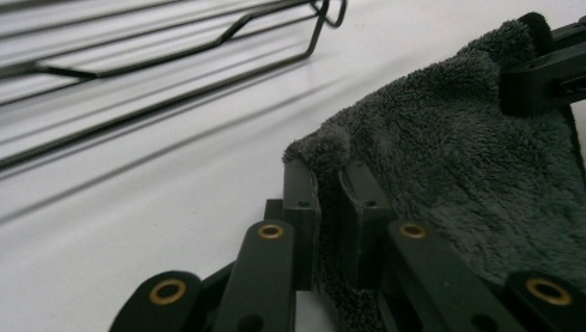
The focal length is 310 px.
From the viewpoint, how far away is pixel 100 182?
0.138 m

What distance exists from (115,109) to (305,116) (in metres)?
0.102

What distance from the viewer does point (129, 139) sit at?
0.151 m

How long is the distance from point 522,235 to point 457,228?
0.023m

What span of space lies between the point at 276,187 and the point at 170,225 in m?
0.051

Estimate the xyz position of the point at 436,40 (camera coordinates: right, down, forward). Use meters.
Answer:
(0.114, -0.100, 0.241)

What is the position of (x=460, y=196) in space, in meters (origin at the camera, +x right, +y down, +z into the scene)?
(0.071, 0.013, 0.129)

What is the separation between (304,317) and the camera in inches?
4.56

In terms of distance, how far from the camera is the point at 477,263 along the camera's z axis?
114 mm

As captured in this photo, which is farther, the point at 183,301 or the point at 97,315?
the point at 97,315

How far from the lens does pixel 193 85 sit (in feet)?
0.575

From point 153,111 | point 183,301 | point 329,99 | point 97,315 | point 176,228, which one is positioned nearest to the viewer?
point 183,301

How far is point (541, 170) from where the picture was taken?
125 mm

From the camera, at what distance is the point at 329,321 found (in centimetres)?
11.5

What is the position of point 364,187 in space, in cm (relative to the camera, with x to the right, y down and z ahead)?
(2.0, 0.6, 8.6)

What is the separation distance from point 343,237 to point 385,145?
5.2cm

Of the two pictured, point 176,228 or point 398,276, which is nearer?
point 398,276

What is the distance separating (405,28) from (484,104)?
0.136 m

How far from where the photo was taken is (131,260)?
0.124m

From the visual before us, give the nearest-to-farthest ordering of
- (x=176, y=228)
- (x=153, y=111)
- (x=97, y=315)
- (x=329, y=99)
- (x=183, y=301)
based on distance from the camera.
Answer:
(x=183, y=301), (x=97, y=315), (x=176, y=228), (x=153, y=111), (x=329, y=99)

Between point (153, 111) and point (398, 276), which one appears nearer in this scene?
point (398, 276)

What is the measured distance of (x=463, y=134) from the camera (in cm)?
13.0

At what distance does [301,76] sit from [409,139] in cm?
8.9
